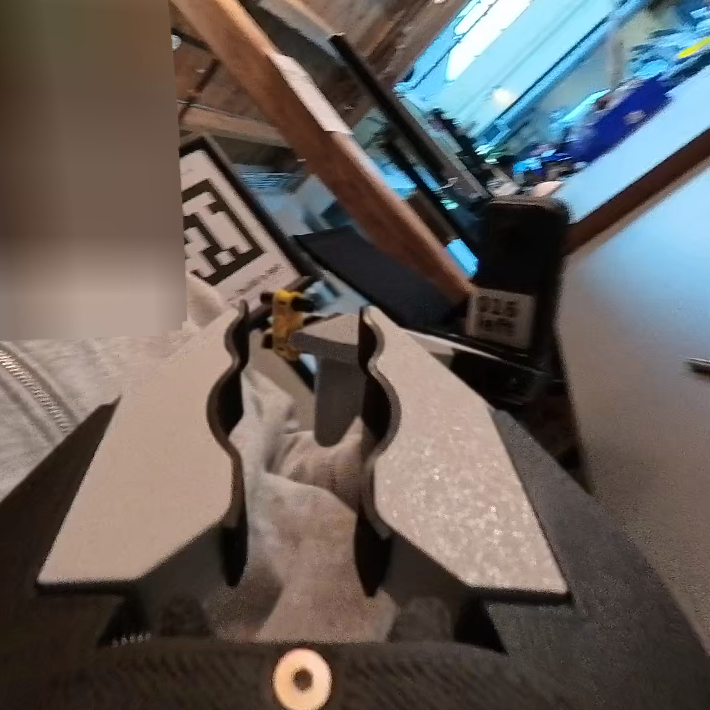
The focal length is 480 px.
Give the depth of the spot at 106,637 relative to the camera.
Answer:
5.5cm.
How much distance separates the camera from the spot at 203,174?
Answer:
74.2cm.
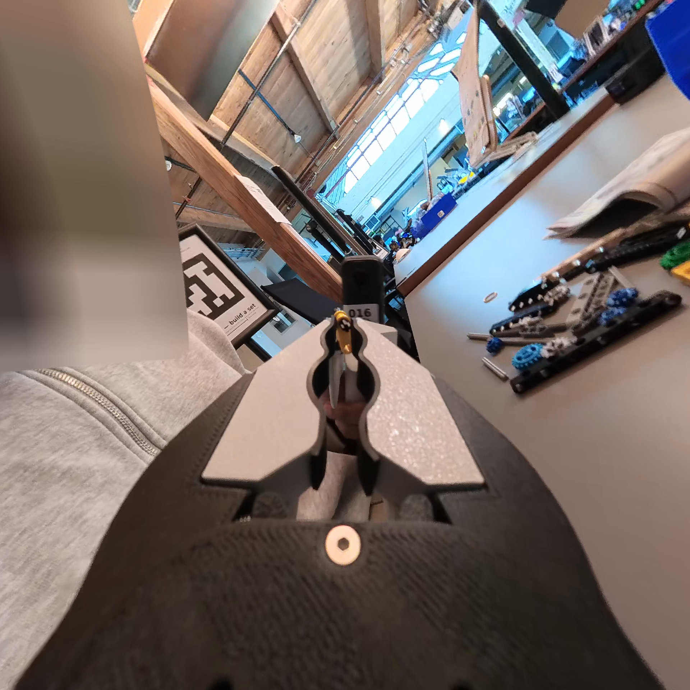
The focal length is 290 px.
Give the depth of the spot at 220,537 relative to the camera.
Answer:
5.1cm.
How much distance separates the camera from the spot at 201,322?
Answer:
35.7cm.
